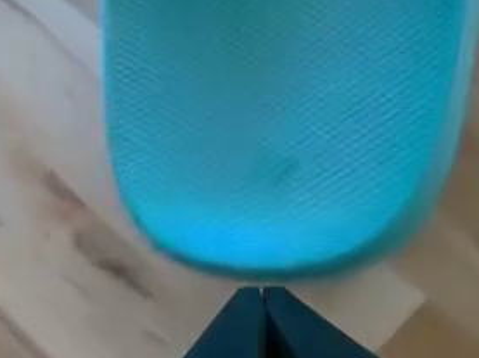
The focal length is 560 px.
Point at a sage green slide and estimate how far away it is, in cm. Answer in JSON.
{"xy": [293, 7], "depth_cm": 13.0}
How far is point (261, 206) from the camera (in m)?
0.132
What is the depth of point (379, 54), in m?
0.124
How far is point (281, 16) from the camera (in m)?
0.131
